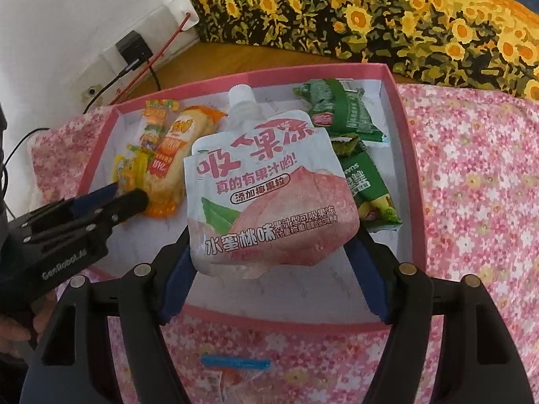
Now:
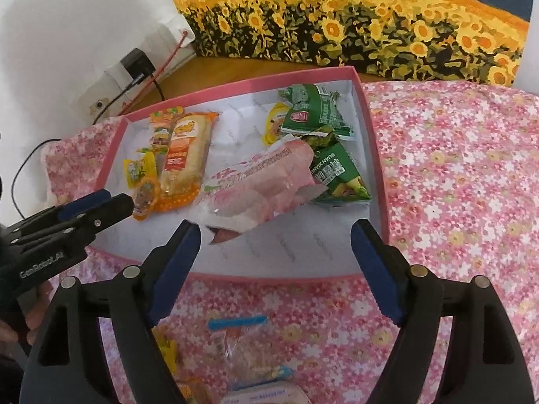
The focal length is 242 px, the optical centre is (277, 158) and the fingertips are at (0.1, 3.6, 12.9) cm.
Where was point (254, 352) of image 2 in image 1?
[253, 396]
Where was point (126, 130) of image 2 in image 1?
[116, 122]
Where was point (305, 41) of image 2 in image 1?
[325, 30]
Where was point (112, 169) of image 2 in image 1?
[99, 166]
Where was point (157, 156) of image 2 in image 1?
[149, 156]
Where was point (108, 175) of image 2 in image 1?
[95, 172]
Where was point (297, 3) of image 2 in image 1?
out of view
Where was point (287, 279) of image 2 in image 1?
[294, 322]
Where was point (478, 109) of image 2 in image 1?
[514, 126]
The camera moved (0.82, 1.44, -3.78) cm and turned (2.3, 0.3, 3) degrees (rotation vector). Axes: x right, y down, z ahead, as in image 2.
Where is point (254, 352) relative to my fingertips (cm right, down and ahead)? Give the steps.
Match in image 1: (253, 396)
Lens distortion: too large to triangulate
Depth by eye: about 12.7 cm
Right of the camera: about -1.6 cm
Down from the camera: about 13.5 cm
From the fingertips = (right, down, depth) - fingertips = (-1.6, 13.5, 12.7) - (0.1, 3.6, 12.9) = (-1.7, 9.9, -0.2) cm
Between the fingers? no
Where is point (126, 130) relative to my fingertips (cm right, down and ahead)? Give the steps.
Match in image 1: (116, 122)
Lens distortion: too large to triangulate
Depth by eye: about 26.7 cm
Right of the camera: about -19.6 cm
Down from the camera: about -3.6 cm
From the fingertips = (right, down, depth) - fingertips = (-19.6, -3.6, 26.7) - (0.1, 3.6, 12.9) = (-19.7, -7.2, 13.8) cm
Between the fingers? no
